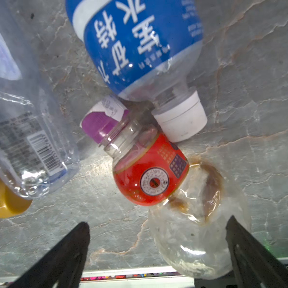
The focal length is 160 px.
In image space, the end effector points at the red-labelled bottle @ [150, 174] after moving up.
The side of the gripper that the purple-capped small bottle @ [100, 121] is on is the left.
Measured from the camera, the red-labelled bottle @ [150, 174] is 99 millimetres away.
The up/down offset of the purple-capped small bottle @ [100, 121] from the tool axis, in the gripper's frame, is 50 millimetres up.
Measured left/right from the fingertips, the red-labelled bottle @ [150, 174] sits 4 millimetres to the left.
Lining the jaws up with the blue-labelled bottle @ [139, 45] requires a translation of 7 millimetres to the left and 90 millimetres up.
